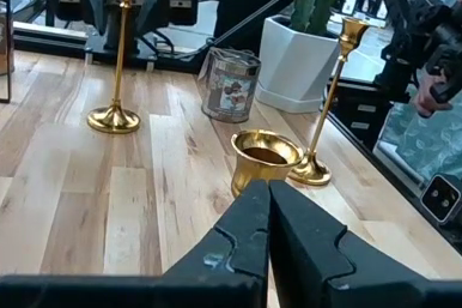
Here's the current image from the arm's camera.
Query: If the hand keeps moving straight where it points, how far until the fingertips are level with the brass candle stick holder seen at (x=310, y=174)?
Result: 13.8in
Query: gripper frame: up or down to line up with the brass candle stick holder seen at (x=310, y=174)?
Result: down
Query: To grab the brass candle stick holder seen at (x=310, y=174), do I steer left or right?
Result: right
